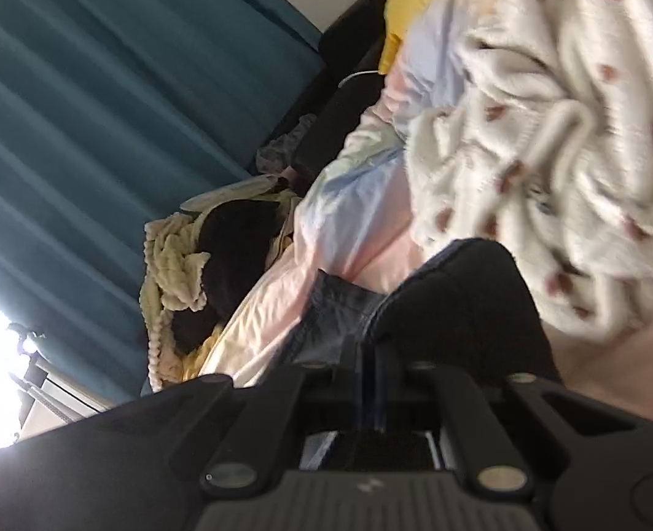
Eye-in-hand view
- depth at the point at (197, 272) (centimetres): 129
- the point at (560, 117) vs the point at (89, 252) nearer: point at (560, 117)
- dist the point at (171, 5) to the point at (249, 157) (centimetres): 70
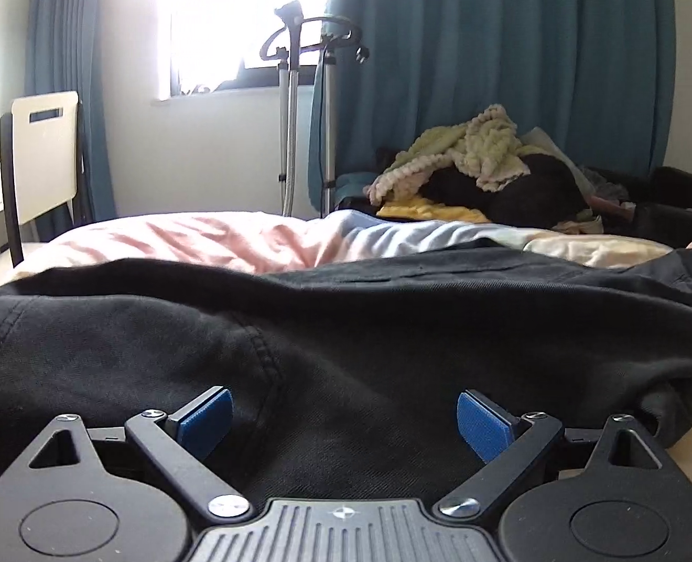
- depth at the point at (570, 117) (centimetres): 136
- the point at (192, 343) vs the point at (428, 96) nearer: point at (192, 343)
- dist the point at (464, 37) to the point at (570, 117) (centimetres): 56
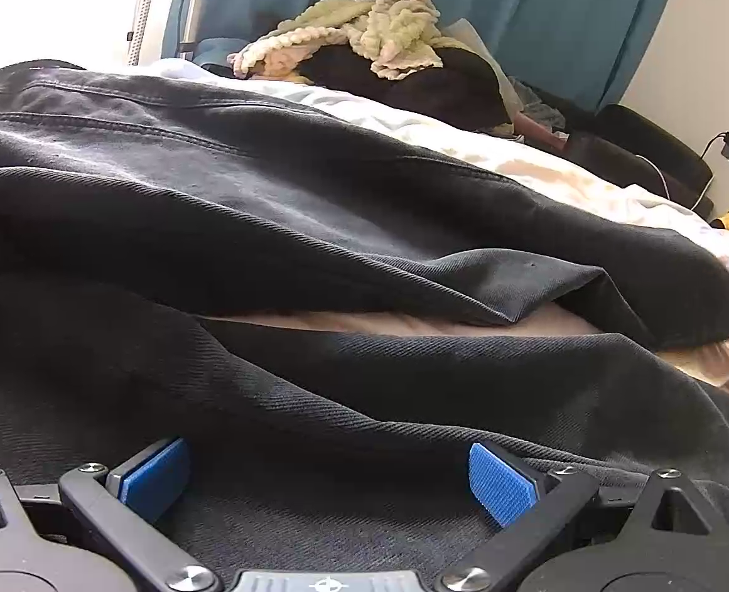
- depth at the point at (587, 102) (centimetres): 166
- the point at (672, 113) vs the point at (590, 112) nearer: point at (672, 113)
- dist the point at (5, 7) to the point at (672, 113) (centimetres): 236
